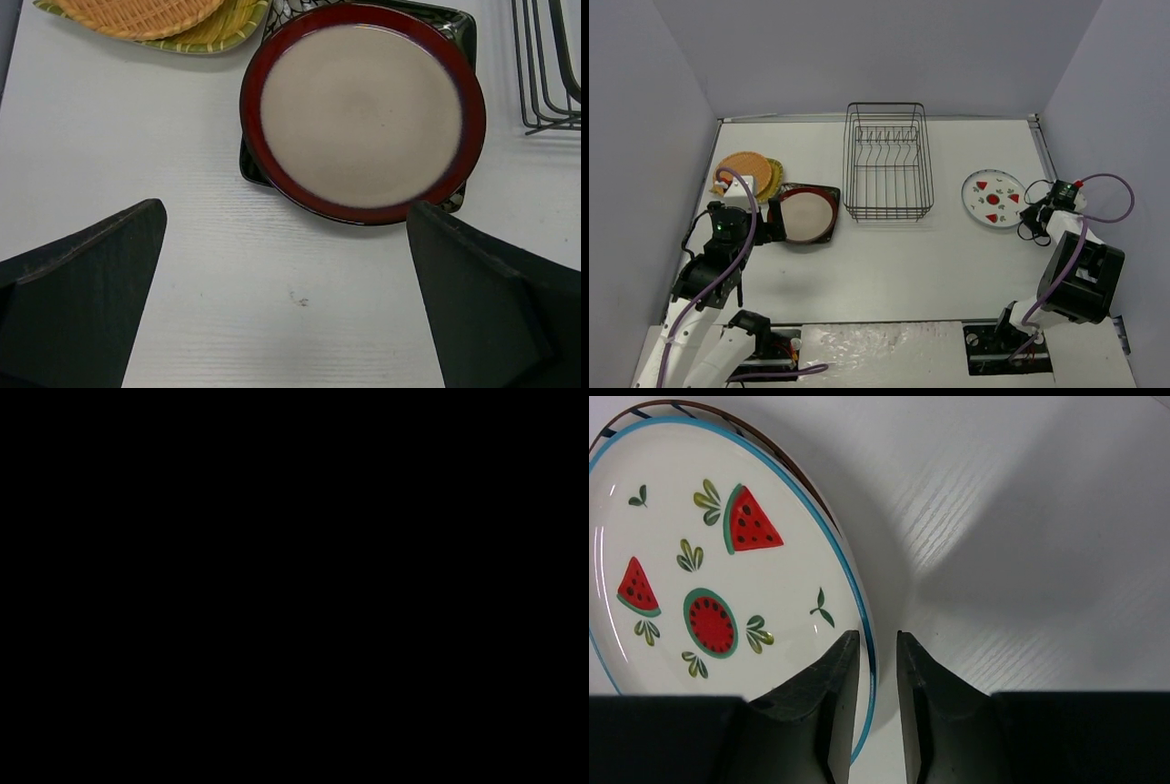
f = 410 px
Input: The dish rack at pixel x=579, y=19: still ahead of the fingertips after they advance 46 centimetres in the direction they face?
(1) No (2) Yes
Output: (1)
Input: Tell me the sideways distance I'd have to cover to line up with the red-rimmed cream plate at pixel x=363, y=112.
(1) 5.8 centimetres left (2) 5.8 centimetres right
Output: (2)
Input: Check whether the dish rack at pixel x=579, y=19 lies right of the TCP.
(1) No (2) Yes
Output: (2)
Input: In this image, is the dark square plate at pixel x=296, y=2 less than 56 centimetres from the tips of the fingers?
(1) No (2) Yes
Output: (2)
